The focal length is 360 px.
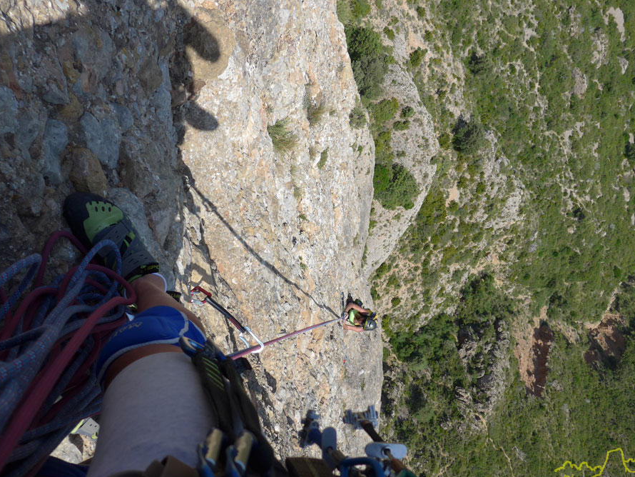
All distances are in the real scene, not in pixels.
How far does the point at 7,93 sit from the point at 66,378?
181 cm

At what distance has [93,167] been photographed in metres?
3.11

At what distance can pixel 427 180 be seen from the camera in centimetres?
1424

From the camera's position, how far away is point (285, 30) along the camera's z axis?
6.99m

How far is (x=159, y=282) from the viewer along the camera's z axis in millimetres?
3123

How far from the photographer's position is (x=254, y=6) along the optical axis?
6158 millimetres

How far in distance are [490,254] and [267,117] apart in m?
15.8

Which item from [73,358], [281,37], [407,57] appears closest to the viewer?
[73,358]

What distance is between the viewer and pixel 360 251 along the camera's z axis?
1216 centimetres

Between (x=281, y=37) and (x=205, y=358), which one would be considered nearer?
(x=205, y=358)

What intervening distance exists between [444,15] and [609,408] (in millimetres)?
23899

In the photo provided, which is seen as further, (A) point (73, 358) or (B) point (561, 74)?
(B) point (561, 74)

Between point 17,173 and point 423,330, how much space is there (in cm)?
1843

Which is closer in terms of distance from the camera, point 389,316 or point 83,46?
point 83,46

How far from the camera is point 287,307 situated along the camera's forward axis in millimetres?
7174

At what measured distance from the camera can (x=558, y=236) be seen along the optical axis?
19950 millimetres

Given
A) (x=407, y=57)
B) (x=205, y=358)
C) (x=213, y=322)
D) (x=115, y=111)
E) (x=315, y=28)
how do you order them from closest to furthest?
(x=205, y=358) < (x=115, y=111) < (x=213, y=322) < (x=315, y=28) < (x=407, y=57)

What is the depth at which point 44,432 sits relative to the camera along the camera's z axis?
67.9 inches

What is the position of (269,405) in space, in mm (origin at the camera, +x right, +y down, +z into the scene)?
(-859, 2989, 6522)

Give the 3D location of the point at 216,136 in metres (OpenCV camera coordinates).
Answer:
(-1.61, -1.63, 5.75)

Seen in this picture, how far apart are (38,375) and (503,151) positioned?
2025cm

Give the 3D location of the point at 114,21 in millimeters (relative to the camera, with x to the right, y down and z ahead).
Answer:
(-1940, -2074, 3441)

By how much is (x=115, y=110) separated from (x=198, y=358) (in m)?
3.02
